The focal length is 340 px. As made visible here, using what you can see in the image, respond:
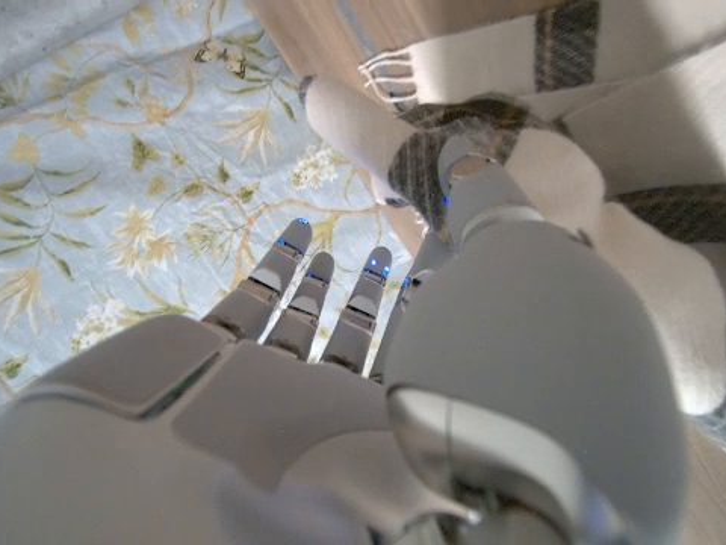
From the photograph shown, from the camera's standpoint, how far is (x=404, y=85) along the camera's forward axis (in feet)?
1.162

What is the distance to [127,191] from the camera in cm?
55.2

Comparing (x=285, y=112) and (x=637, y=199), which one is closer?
(x=637, y=199)

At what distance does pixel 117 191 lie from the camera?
0.549 m

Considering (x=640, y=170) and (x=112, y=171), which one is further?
(x=112, y=171)

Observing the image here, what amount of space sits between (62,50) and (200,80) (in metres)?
0.202

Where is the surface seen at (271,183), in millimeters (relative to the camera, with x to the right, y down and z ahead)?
(-162, -144, 602)

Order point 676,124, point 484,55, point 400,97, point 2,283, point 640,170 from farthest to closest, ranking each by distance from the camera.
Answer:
point 2,283
point 400,97
point 484,55
point 640,170
point 676,124

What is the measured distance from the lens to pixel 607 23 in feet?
0.593

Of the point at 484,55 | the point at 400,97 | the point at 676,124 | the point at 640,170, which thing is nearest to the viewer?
the point at 676,124

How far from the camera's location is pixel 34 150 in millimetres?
529

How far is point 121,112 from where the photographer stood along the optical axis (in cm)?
55.5

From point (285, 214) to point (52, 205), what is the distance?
13.92 inches

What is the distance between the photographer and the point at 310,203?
2.025 feet

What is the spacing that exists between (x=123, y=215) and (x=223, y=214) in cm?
15.2

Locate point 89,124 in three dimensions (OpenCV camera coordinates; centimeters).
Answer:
(-43.6, -21.7, 54.5)

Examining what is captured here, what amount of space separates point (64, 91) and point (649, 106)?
741 mm

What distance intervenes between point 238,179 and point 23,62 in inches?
13.64

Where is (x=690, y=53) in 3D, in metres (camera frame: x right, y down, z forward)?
(0.153, -0.094, 0.161)

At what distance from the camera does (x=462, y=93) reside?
291 millimetres

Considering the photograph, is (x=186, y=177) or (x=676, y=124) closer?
(x=676, y=124)

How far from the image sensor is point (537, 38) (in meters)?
0.214

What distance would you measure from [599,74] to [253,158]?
524 mm
